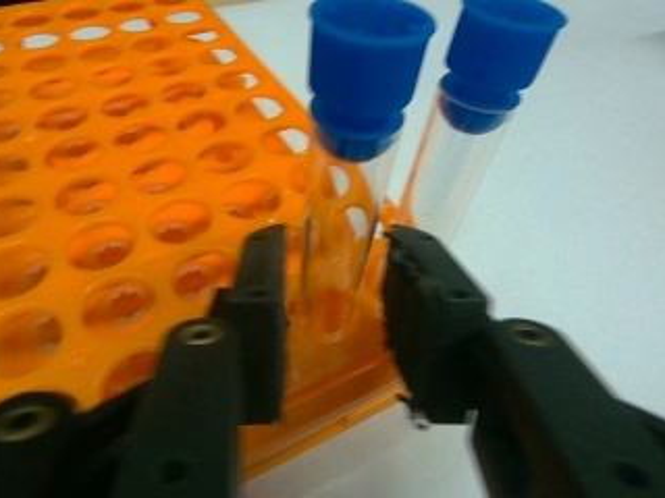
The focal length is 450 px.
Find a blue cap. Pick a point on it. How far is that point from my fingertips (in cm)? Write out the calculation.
Where the fingertips would meet: pixel (333, 279), depth ~ 11.4 cm
Blue cap: pixel (352, 108), depth ~ 5.6 cm
Forward = object depth - fingertip depth = 5.6 - 11.4 = -5.8 cm
Right of the fingertips ~ -0.2 cm
Down from the fingertips ~ -2.5 cm
Straight-line distance = sqrt(forward**2 + right**2 + down**2) = sqrt((-5.8)**2 + (-0.2)**2 + (-2.5)**2) = 6.3 cm
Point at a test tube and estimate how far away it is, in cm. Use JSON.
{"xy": [508, 28], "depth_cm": 6.5}
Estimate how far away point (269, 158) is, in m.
0.15
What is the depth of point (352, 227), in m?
0.07
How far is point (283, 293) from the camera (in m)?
0.08
